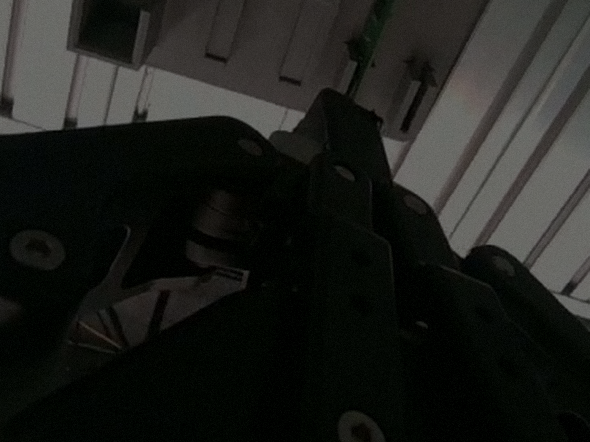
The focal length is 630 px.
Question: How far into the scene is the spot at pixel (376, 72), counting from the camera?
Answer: 35.0cm.

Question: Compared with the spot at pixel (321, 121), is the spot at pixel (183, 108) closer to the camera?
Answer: No.

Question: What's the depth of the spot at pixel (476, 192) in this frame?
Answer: 40.9cm.

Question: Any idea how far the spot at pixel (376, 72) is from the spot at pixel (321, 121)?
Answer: 20.6cm.

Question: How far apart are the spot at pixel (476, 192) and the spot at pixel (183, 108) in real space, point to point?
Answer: 19.4cm.

